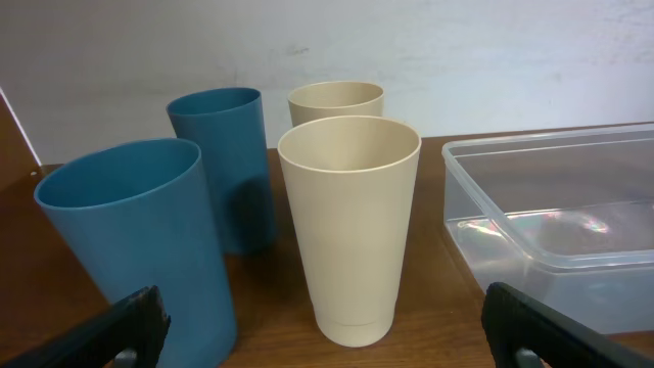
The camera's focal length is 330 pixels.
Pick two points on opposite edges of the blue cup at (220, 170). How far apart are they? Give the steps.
Physical span ≈ 17.8 cm
Edge pixels: (212, 90), (230, 253)
Span in pixels = sqrt((230 - 212)^2 + (253 - 90)^2) = 164 px
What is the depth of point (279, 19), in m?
0.524
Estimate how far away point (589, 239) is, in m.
0.358
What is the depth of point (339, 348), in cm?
26.9
